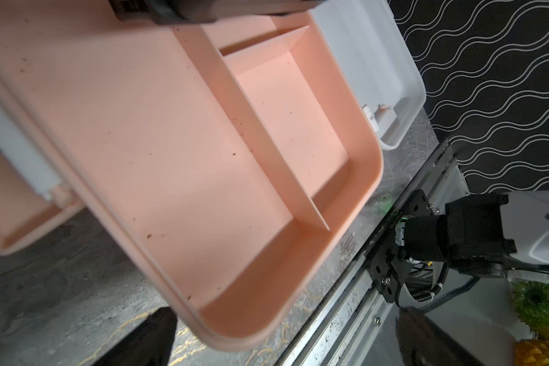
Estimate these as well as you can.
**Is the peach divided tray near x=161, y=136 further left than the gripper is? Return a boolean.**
true

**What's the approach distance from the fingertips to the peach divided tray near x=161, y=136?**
2.4 in

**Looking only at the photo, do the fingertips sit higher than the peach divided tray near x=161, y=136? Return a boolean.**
false

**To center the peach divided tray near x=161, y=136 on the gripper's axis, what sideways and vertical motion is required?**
left 2.7 in / up 2.2 in

